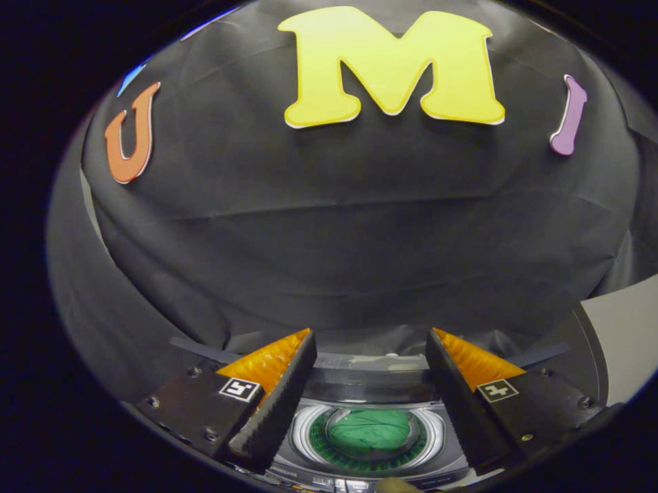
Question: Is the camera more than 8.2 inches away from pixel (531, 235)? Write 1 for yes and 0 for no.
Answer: 1

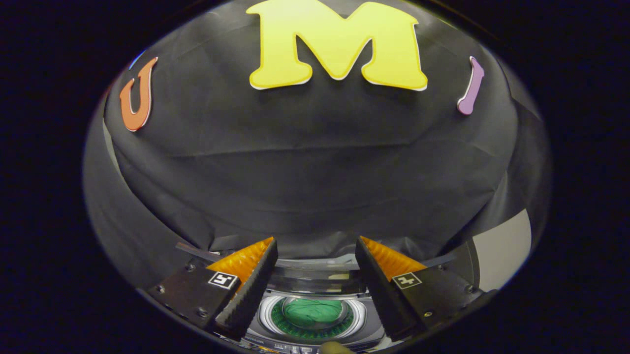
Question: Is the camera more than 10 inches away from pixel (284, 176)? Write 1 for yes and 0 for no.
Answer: 1

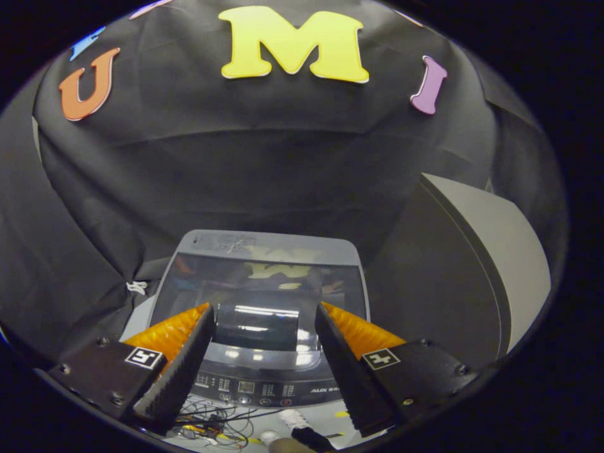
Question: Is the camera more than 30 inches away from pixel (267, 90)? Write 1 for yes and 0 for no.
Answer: 0

